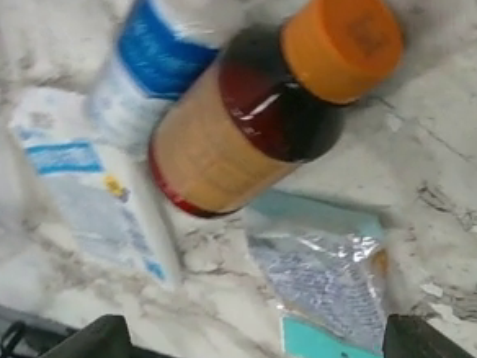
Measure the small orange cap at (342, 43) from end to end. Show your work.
True size ~ 3.1 cm
Endpoints: (299, 82), (386, 5)
Size in pixels = sqrt((386 - 299)**2 + (82 - 5)**2) = 116 px
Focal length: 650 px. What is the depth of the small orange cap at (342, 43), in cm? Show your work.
Depth = focal length * true size / size in pixels = 650 * 3.1 / 116 = 17.4 cm
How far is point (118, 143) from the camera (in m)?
0.256
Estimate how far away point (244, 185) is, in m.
0.210
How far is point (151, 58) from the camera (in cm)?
21.2
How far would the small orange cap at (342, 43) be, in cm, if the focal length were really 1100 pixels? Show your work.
Depth = focal length * true size / size in pixels = 1100 * 3.1 / 116 = 29.4 cm
